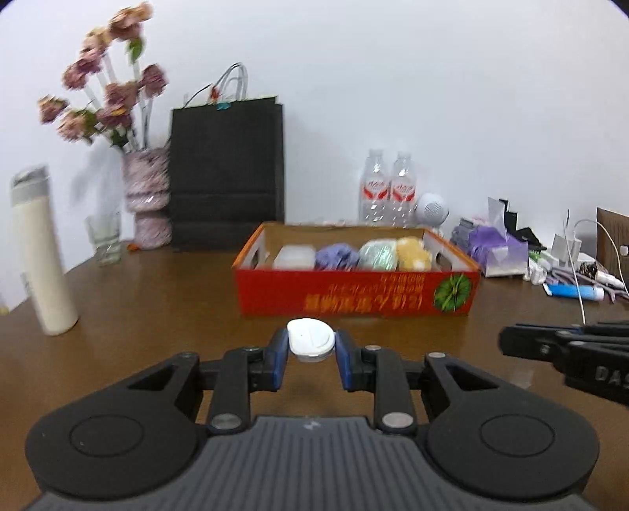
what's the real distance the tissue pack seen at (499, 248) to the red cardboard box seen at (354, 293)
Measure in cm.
33.3
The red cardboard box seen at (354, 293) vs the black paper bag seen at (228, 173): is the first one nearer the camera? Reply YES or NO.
YES
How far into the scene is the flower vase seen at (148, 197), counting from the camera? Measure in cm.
58.8
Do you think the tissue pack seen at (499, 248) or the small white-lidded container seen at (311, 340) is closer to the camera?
small white-lidded container
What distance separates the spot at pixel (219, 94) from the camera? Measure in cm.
55.8
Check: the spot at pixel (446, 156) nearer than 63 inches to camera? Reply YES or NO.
YES
